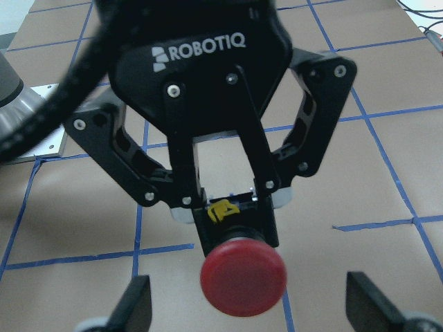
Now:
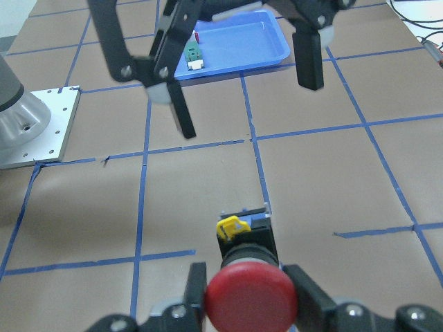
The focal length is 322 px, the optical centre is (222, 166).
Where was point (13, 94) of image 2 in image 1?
[12, 90]
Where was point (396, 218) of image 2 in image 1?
[396, 211]
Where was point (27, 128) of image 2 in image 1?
hidden
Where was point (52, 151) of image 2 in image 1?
[52, 146]
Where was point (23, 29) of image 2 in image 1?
[23, 25]
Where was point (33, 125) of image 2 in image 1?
hidden
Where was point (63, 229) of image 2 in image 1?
[63, 224]
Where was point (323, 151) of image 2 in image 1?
hidden
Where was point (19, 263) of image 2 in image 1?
[20, 258]
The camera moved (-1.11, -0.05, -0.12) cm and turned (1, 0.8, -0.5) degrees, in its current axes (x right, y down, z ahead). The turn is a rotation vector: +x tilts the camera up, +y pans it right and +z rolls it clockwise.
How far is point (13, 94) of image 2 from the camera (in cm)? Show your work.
Match in image 1: (12, 90)
Lens distortion: small
Without the rotation = (12, 90) rotated by (-1, -0.8, 0.5) degrees = (7, 93)
Shift in x = 7 - 13 = -6 px, too small to triangulate
Depth ~ 66.4 cm
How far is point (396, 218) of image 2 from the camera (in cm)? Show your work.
Match in image 1: (396, 211)
Lens distortion: small
Without the rotation = (396, 211) rotated by (-1, -0.8, 0.5) degrees = (390, 218)
Shift in x = 390 - 396 = -6 px, too small to triangulate
Depth ~ 54.5 cm
